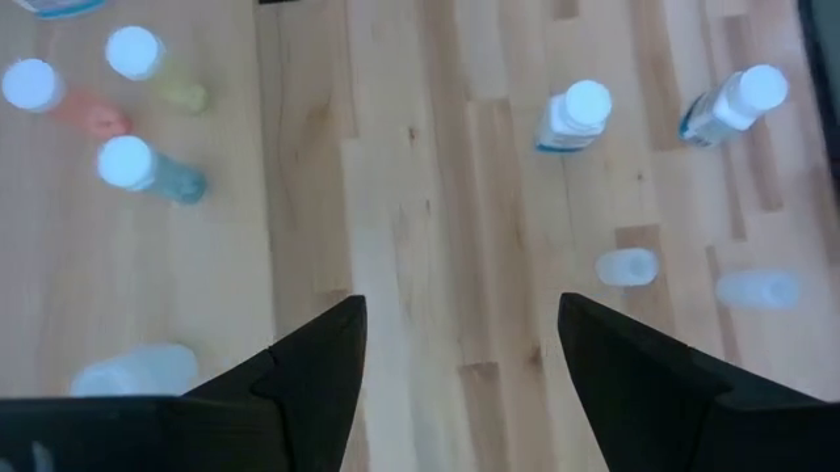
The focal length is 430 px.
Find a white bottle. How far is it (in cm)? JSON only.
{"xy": [727, 109], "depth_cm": 37.2}
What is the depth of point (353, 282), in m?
0.414
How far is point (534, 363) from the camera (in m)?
0.409
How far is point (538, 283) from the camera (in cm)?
41.7
